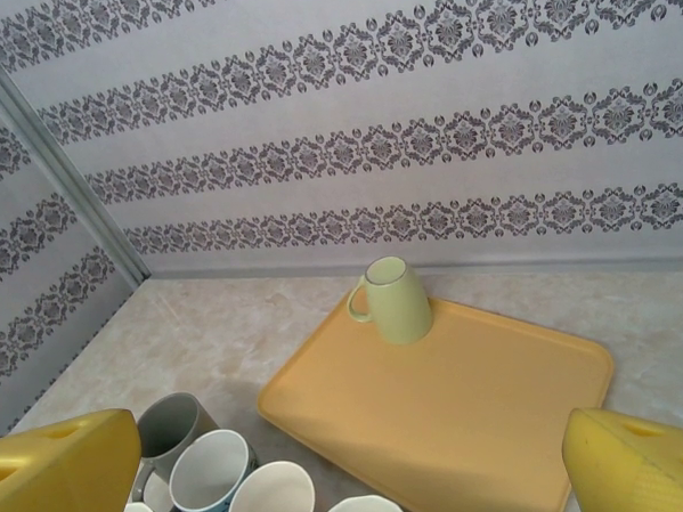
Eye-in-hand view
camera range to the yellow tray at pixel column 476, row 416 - 49.7 cm.
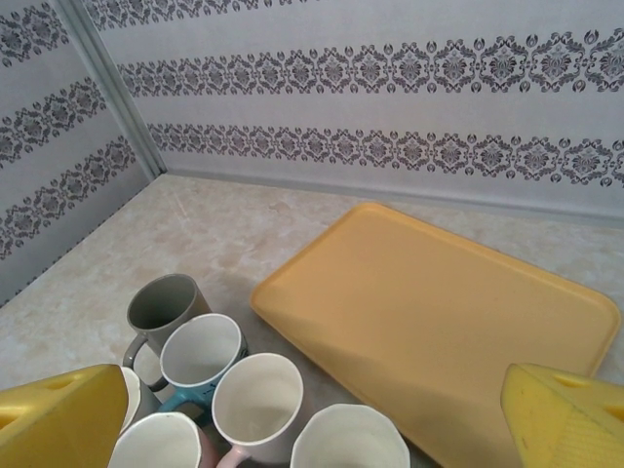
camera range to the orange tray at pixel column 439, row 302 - 47.8 cm.
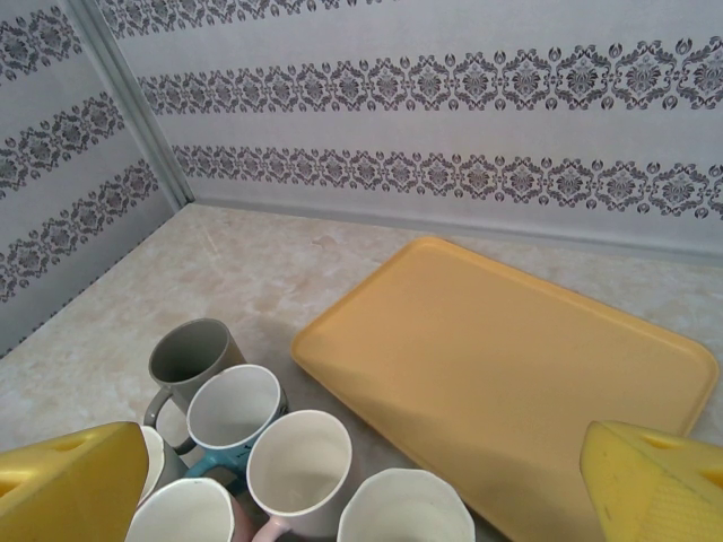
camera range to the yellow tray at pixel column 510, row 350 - 48.1 cm.
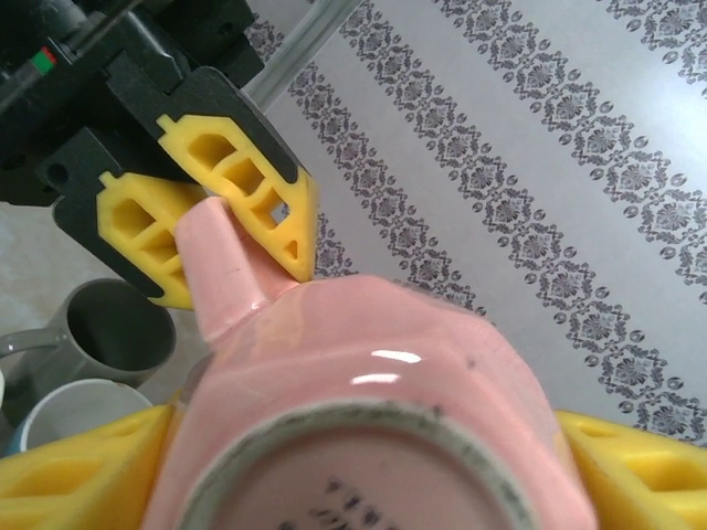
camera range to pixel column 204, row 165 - 12.4 cm.
